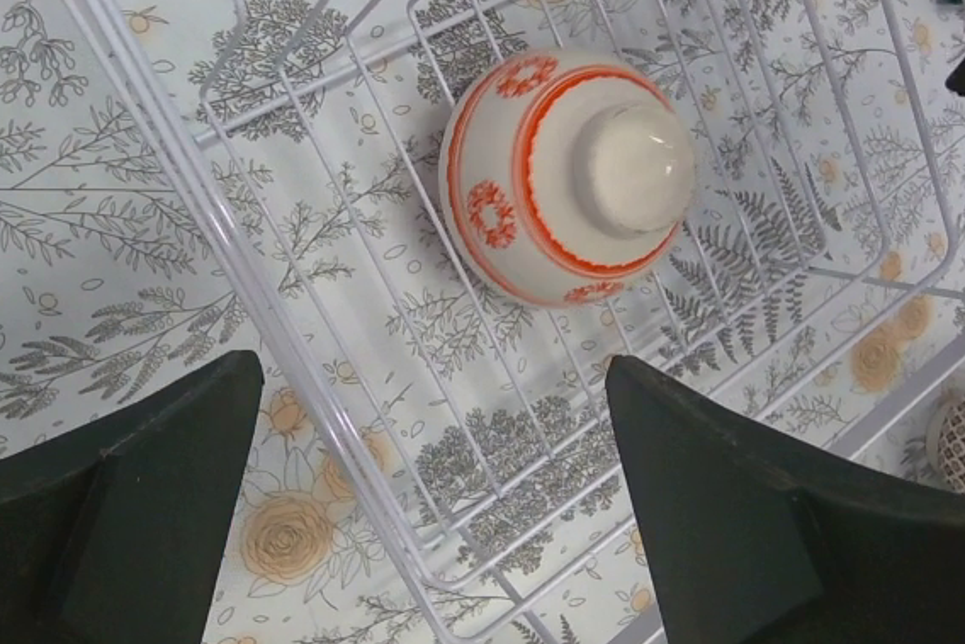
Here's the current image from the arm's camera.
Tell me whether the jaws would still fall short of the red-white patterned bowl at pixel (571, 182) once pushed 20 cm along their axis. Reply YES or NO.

NO

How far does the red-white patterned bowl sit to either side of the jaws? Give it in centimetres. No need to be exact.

5 to the right

